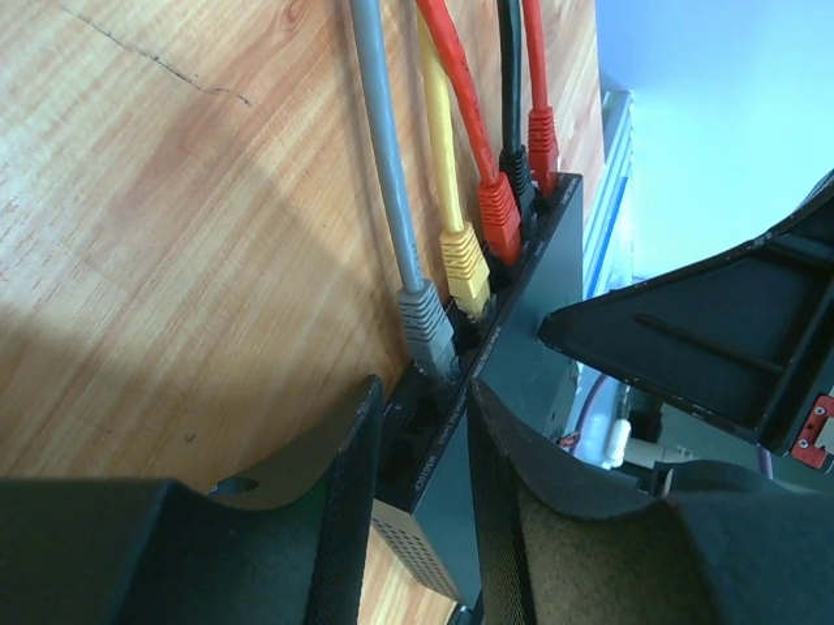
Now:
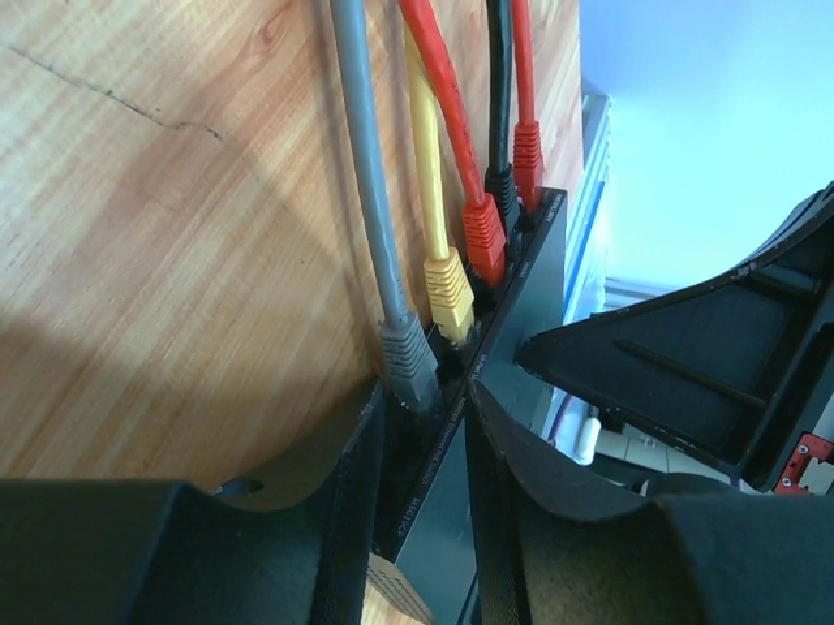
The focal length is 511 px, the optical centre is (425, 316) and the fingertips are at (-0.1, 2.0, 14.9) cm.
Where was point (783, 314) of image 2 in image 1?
[801, 283]
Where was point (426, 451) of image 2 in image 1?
[443, 414]
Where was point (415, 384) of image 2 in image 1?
[431, 348]
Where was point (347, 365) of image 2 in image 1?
[363, 338]
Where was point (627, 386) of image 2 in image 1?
[645, 357]
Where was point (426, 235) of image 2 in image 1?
[442, 210]
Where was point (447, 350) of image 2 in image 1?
[464, 323]
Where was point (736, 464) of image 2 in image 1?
[754, 428]
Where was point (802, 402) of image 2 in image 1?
[817, 366]
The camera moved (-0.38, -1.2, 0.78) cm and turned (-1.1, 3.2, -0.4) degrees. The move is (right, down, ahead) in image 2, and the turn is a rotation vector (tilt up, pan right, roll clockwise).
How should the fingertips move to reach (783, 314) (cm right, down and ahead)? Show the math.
In image 1: (801, 283)
Lens distortion: small
With the camera's turn undone = (801, 283) rotated by (1.1, -3.2, 0.4) degrees = (759, 277)
Disparity in y = 277 - 314 = -37 px
Pixels from centre = 277 - 316 = -39 px
Depth = (focal length × move down - pixels from centre × move ahead) / disparity = (511 × (-1.2) - (-39) × 0.78) / (-37) = (-613.2 - (-30.42)) / (-37) = -582.78 / (-37) = 15.8 cm
Right of the camera ≈ 11.3 cm
Down from the camera ≈ -0.1 cm
From the fingertips = (right, down, depth) - fingertips = (11.3, -0.1, 15.8) - (-0.1, 2.0, 14.9) = (11.4, -2.1, 0.9) cm
Between the fingers? no
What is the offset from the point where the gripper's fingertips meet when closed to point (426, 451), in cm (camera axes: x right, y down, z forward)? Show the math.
In image 1: (443, 414)
Lens distortion: small
With the camera's turn undone = (443, 414) rotated by (1.1, -3.2, 0.4) degrees = (414, 404)
Disparity in y = 404 - 451 = -47 px
Pixels from centre = 404 - 316 = 88 px
Depth = (focal length × move down - pixels from centre × move ahead) / disparity = (511 × (-1.2) - 88 × 0.78) / (-47) = (-613.2 - 68.64) / (-47) = -681.84 / (-47) = 14.5 cm
Right of the camera = (x - centre x) × depth / focal length = (426 - 425) × 14.5 / 511 = 0.0 cm
Down from the camera = (y - centre y) × depth / focal length = (451 - 316) × 14.5 / 511 = 3.8 cm
From the fingertips = (right, down, depth) - fingertips = (0.0, 3.8, 14.5) - (-0.1, 2.0, 14.9) = (0.1, 1.8, -0.4) cm
Between the fingers? yes
